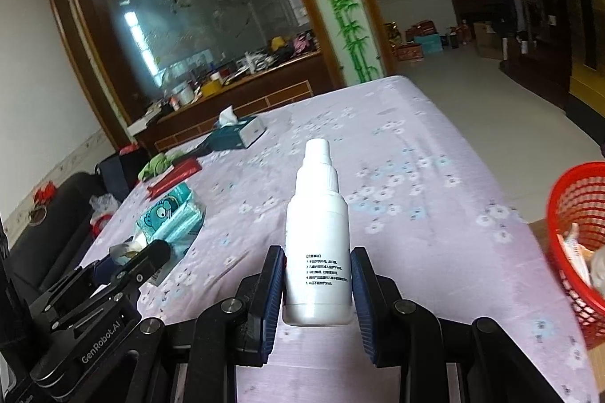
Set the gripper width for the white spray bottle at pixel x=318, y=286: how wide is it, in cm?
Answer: 2.7cm
